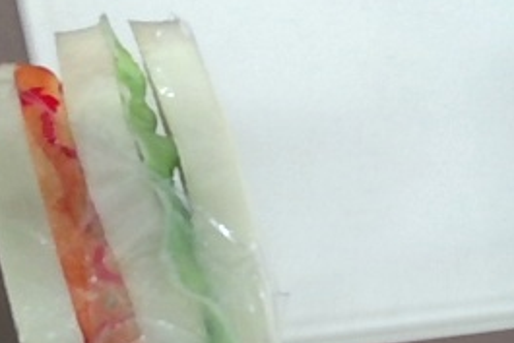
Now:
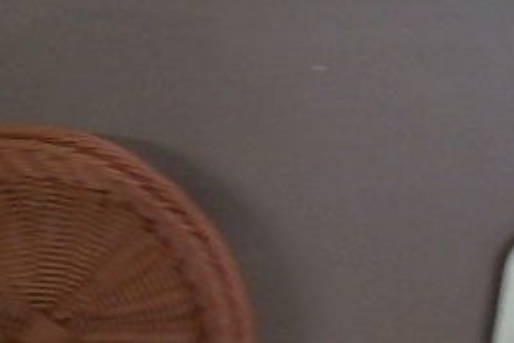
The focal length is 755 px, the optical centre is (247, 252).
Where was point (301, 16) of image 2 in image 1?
out of view
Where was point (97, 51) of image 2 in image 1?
out of view
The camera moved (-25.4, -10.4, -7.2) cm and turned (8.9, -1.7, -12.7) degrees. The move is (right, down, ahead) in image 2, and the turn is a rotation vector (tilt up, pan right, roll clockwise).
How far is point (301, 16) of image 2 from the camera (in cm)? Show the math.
Same point in image 1: out of view, so can't triangulate
Estimated depth ≈ 48.3 cm
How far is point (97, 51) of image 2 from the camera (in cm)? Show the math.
Same point in image 1: out of view, so can't triangulate
Estimated depth ≈ 49.5 cm
